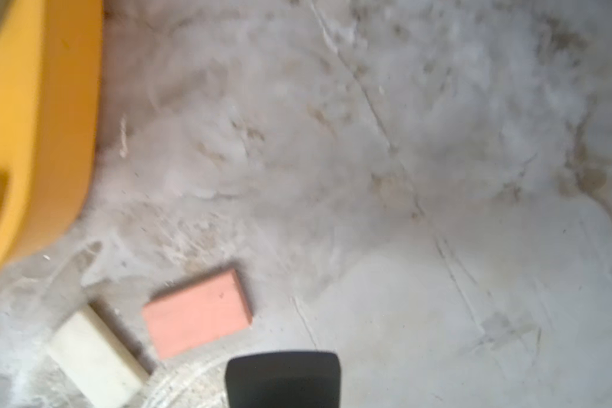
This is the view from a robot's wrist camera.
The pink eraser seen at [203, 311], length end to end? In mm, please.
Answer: 46 millimeters
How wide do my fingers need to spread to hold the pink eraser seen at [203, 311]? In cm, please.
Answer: 2.5 centimeters
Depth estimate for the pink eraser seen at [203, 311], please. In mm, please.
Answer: 179 millimeters
